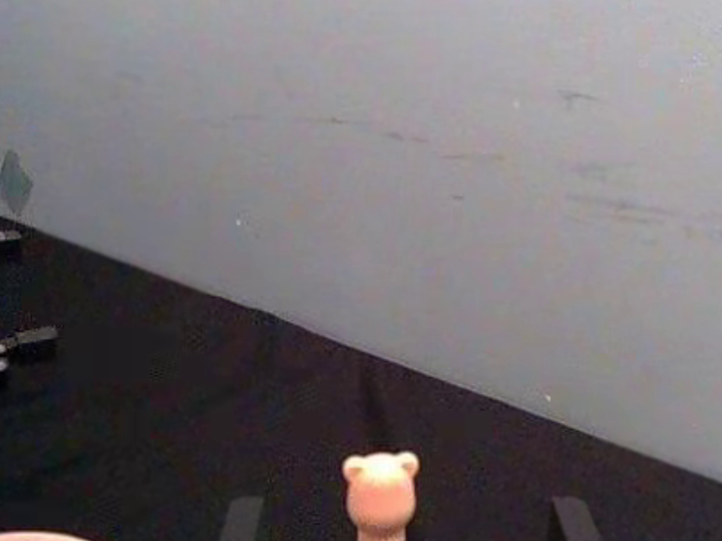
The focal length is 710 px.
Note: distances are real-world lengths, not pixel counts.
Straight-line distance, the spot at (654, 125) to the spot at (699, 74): 35mm.
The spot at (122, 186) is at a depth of 687mm.
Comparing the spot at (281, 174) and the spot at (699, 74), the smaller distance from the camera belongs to the spot at (699, 74).
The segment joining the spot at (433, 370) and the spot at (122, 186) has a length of 357mm.
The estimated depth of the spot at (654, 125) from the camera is 396mm.
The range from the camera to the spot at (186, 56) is 582mm.
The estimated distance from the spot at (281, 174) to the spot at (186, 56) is 127mm.
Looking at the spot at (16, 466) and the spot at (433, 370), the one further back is the spot at (433, 370).
